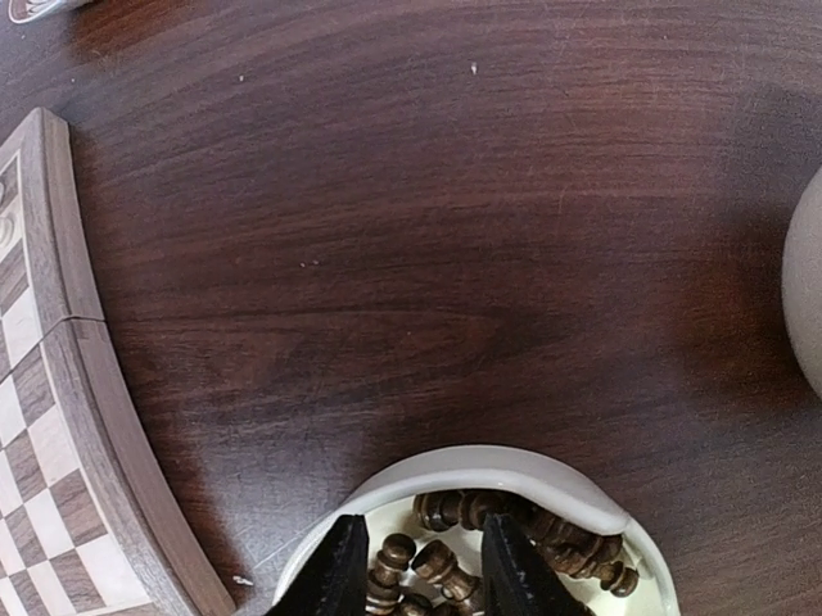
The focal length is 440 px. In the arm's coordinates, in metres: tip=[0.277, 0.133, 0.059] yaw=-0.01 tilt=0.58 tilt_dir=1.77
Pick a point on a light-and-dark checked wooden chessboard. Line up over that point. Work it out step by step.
Light-and-dark checked wooden chessboard: at (98, 539)
Going straight down, the gripper lands at: (435, 506)
Offset right in the image ≈ -0.141 m
Offset up in the image ≈ -0.036 m
Image right, in the arm's axes = (cos(yaw), sin(yaw)) = (cos(-0.01), sin(-0.01)) = (1.000, -0.010)
Image up, in the arm's axes = (-sin(yaw), cos(yaw)) = (0.010, 1.000)
Move = offset right × image right + offset up × image up = -0.141 × (1.000, -0.010) + (-0.036) × (0.010, 1.000) = (-0.141, -0.035) m
Goal = tip + move = (0.277, 0.133) + (-0.141, -0.035) = (0.136, 0.098) m
Length of the move = √((-0.141)² + (-0.035)²) = 0.145 m
Lined up already (within 0.02 m)? 0.145 ≥ 0.02, so no
